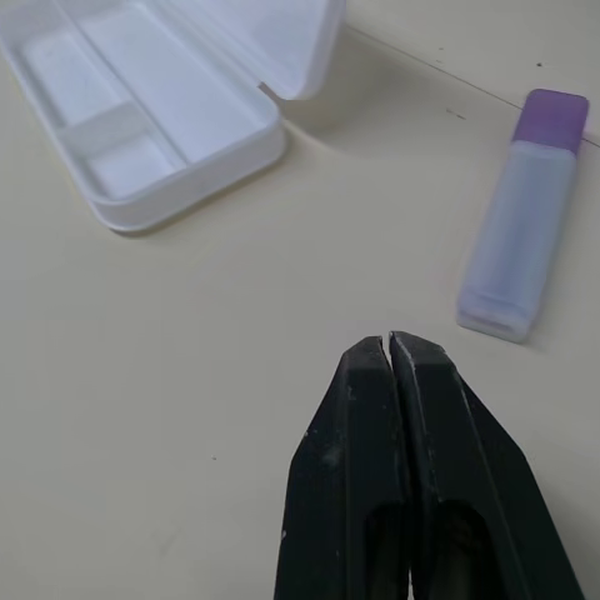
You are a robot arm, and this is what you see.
**need width of the purple-capped marker
Use a full sentence.**
To grasp the purple-capped marker, the gripper must open about 0.032 meters.

